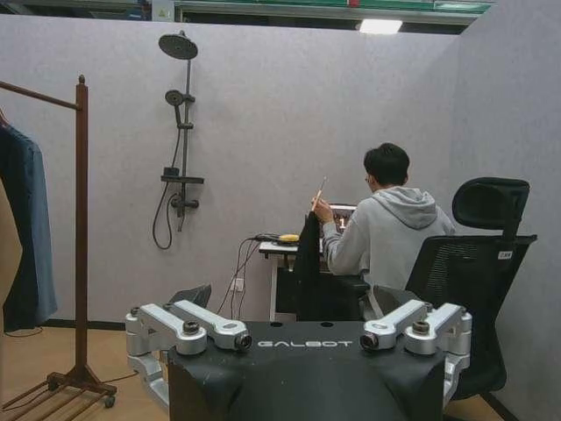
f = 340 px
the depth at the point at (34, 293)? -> 1.054 meters
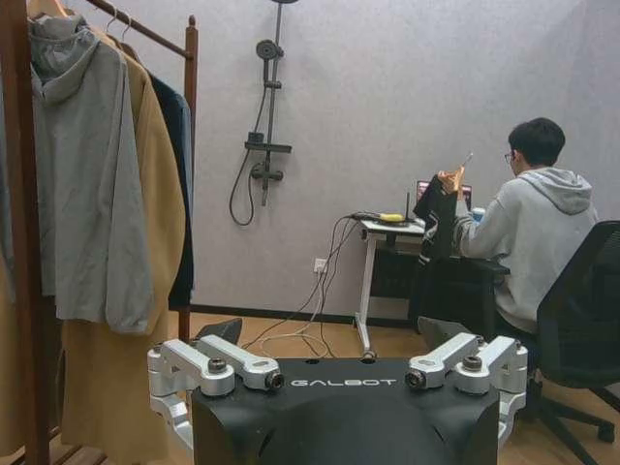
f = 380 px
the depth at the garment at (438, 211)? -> 1.541 meters
